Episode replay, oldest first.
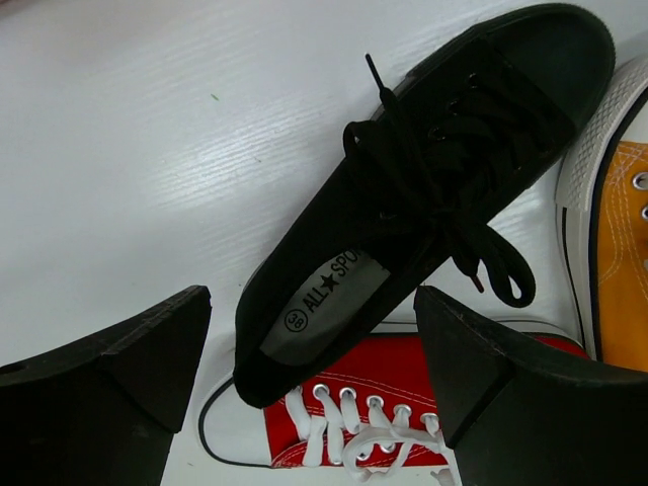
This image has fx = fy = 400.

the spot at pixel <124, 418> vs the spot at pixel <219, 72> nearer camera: The spot at pixel <124, 418>.
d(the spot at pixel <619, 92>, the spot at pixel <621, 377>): 198 mm.
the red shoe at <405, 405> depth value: 217 mm.
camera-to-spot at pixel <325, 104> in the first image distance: 232 mm.
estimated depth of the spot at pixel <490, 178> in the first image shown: 198 mm.
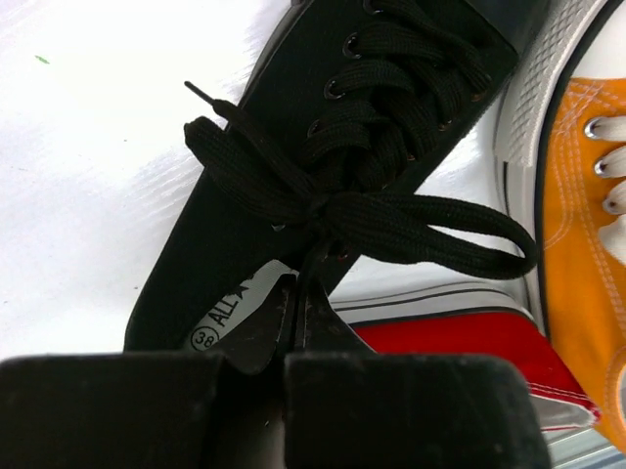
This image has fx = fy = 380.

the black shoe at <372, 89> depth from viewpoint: 138 mm.
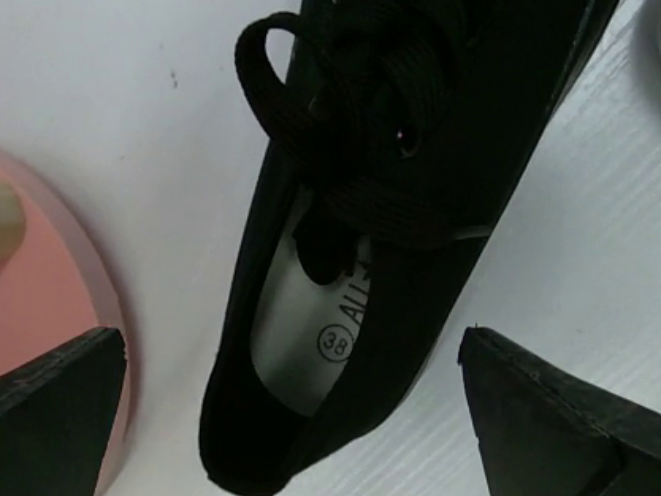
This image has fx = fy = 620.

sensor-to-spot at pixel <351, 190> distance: 137 mm.
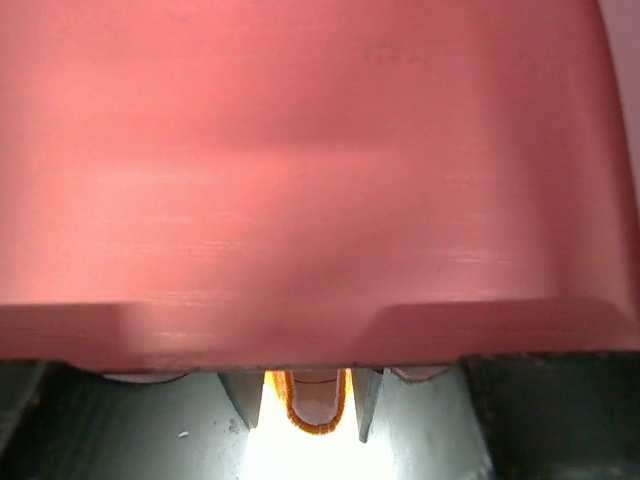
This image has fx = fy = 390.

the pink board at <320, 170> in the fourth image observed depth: 59 mm.
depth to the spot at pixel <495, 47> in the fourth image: 59 mm.
